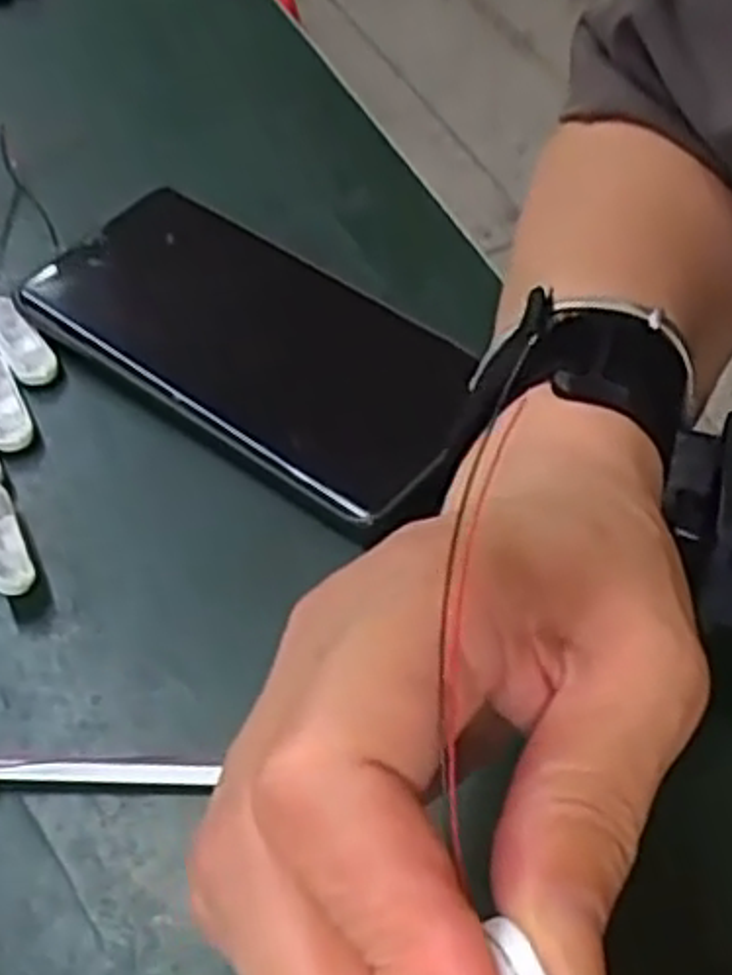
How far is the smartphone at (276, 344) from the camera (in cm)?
35.6
